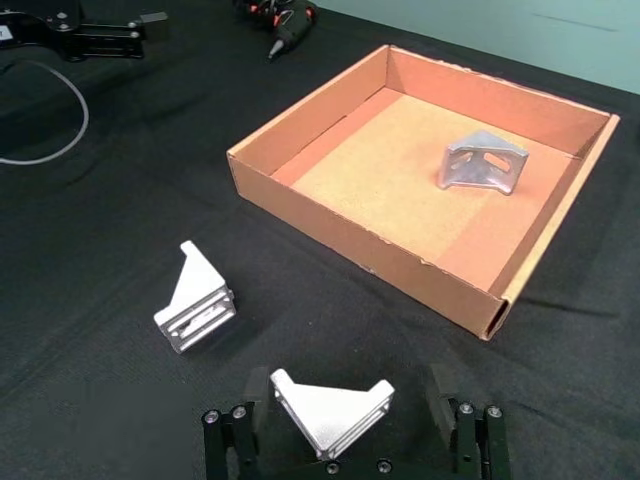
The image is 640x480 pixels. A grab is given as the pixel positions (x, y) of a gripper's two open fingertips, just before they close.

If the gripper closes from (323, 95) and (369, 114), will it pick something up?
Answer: Yes

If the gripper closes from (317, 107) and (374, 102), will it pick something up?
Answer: No

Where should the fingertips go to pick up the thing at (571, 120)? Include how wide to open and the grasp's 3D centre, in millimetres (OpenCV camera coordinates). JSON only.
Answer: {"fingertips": [[521, 212], [571, 262]], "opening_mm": 45, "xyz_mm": [143, -3, 248]}

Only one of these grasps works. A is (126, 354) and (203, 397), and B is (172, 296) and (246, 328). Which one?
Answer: B

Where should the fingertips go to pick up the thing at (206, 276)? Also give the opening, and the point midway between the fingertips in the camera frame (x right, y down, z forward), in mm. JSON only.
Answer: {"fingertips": [[162, 301], [263, 321]], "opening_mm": 62, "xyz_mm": [-62, 40, 226]}

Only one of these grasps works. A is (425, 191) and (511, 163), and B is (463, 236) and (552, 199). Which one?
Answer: A

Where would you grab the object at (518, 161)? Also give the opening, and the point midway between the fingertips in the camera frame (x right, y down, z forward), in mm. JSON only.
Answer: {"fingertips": [[430, 162], [530, 183]], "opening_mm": 72, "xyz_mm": [119, -51, 293]}

